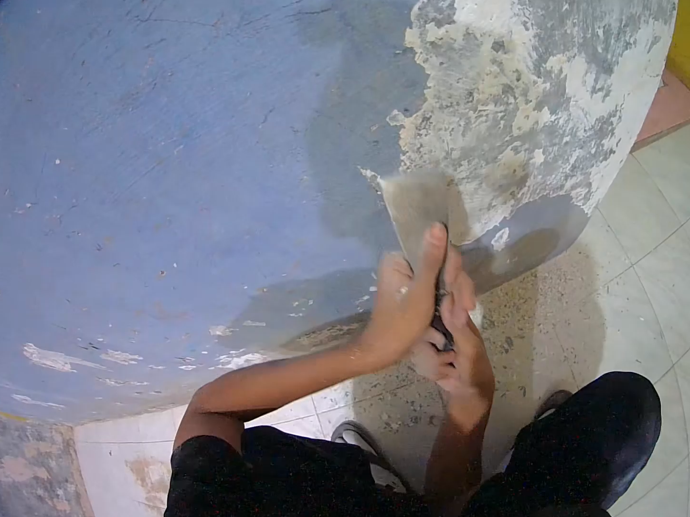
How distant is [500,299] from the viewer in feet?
2.023

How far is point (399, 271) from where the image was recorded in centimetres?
24.2

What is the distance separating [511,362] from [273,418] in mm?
626

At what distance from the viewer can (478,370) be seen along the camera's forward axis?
0.254 meters

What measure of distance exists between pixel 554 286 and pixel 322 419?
667 mm

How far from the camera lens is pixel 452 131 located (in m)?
0.192

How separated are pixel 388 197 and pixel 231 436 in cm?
32.2

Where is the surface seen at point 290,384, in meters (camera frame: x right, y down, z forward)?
(-0.058, 0.129, 0.279)

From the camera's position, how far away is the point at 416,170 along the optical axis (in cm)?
21.9

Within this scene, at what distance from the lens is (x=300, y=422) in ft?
2.196

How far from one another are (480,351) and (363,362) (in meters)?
0.114

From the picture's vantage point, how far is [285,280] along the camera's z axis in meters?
0.315

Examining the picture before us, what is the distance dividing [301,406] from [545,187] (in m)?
0.724

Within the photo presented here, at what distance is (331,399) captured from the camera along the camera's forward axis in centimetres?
67.3

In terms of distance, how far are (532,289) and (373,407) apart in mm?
473

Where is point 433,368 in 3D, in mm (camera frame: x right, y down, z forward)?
(89, 112, 274)

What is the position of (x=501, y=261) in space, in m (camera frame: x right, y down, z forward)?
(0.277, 0.004, 0.471)

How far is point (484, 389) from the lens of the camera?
0.271 meters
